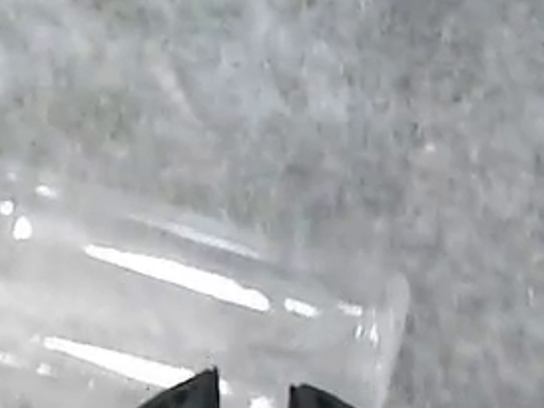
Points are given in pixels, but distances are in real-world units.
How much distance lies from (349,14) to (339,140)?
0.03 metres

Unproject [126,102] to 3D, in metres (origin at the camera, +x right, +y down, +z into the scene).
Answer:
(-0.030, -0.021, 0.192)

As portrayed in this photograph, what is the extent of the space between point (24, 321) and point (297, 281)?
6.2 cm

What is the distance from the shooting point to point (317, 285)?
0.20 m

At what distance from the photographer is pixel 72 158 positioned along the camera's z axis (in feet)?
0.64

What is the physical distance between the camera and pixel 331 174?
193 millimetres

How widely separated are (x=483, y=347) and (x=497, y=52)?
65 millimetres

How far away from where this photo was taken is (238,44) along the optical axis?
0.617 feet

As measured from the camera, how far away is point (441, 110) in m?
0.19

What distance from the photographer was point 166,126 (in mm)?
193

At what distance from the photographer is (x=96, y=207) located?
0.20 m

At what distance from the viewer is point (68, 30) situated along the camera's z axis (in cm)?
19.0

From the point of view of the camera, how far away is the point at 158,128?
19.3 centimetres

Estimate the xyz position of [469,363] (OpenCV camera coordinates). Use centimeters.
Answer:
(4.5, 3.6, 20.0)

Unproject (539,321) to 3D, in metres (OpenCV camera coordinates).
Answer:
(0.060, 0.026, 0.197)

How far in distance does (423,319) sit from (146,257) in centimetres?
6.3

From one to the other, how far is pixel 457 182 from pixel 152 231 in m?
0.07

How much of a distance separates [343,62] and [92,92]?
0.173 ft
